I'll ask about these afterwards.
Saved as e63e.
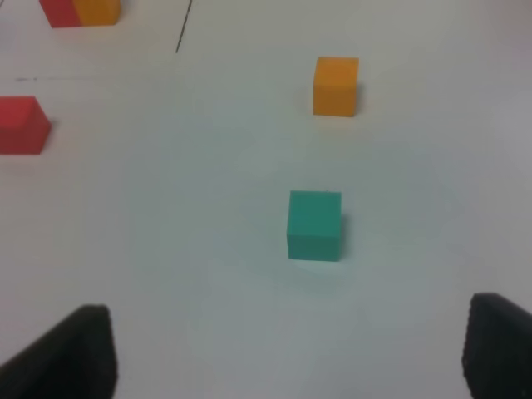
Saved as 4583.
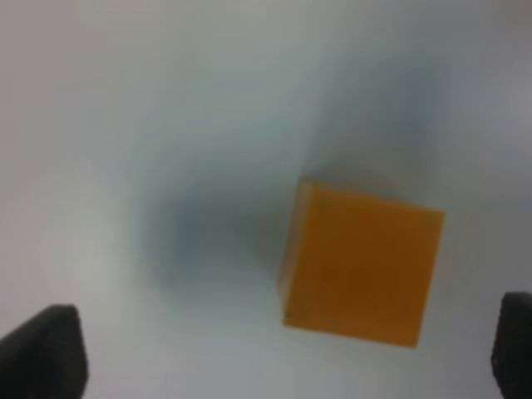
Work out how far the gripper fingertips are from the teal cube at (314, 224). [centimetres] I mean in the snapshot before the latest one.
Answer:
26.9 centimetres
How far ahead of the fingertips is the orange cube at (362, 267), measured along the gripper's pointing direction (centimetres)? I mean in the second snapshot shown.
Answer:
2.5 centimetres
